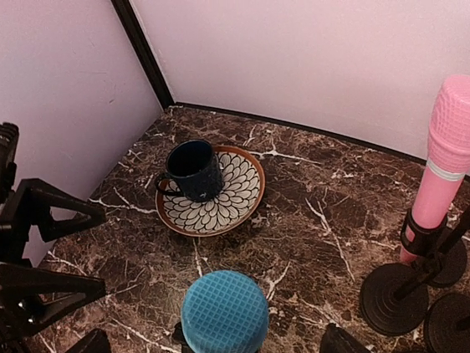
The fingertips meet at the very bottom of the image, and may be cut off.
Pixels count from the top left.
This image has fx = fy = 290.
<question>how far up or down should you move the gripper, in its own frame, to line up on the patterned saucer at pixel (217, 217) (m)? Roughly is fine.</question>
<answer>0.16 m down</answer>
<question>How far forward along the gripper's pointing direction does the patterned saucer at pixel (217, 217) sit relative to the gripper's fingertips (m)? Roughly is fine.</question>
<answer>0.39 m</answer>
